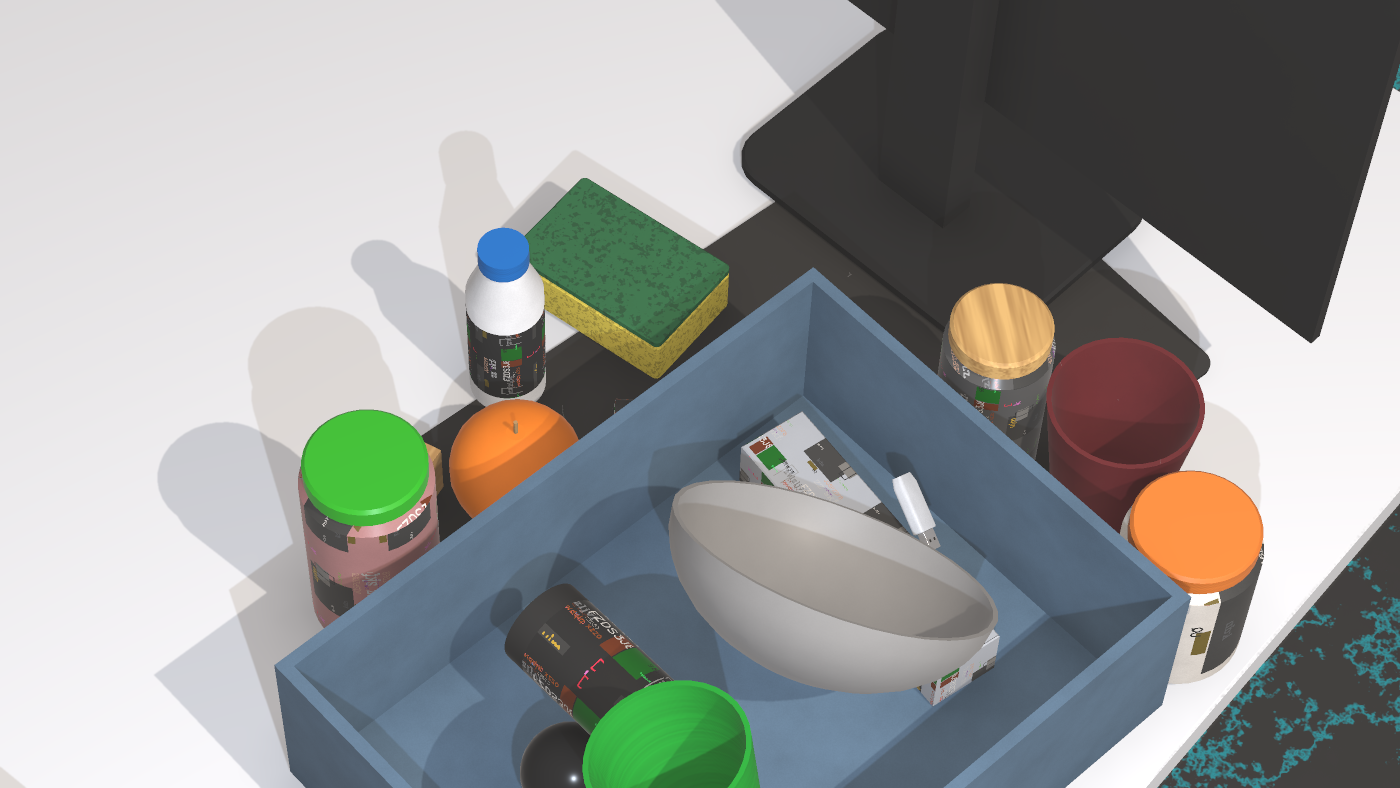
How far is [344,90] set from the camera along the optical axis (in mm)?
2259

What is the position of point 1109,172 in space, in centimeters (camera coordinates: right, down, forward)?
(24.2, -13.1, 206.8)

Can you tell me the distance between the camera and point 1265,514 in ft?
6.863

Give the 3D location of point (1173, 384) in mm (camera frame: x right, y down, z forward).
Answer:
(276, -6, 2036)

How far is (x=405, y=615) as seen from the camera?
6.341ft

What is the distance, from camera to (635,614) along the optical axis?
2.036m

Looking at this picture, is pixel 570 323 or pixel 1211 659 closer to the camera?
pixel 1211 659

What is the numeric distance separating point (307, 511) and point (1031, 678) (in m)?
0.430

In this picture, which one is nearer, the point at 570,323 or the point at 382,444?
the point at 382,444

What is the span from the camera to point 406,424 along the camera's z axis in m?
1.931

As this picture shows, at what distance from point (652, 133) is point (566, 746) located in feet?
1.596

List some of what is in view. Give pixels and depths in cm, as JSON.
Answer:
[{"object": "plug", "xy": [915, 509], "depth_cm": 201.7}, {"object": "sponge", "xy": [625, 277], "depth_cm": 212.7}]

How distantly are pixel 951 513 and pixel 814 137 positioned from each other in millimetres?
297

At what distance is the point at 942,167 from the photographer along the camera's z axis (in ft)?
7.047

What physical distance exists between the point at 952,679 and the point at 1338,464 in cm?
29.5

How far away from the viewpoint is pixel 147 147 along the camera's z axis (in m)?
2.228

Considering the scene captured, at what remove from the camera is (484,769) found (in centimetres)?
197.6
